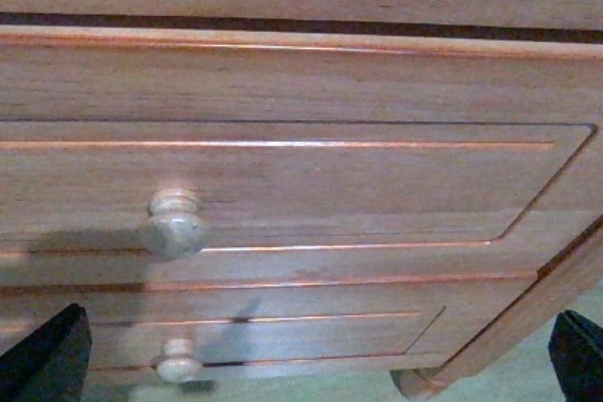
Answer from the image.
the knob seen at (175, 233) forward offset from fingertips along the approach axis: 9 cm
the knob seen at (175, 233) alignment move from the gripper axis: left 4 cm / down 3 cm
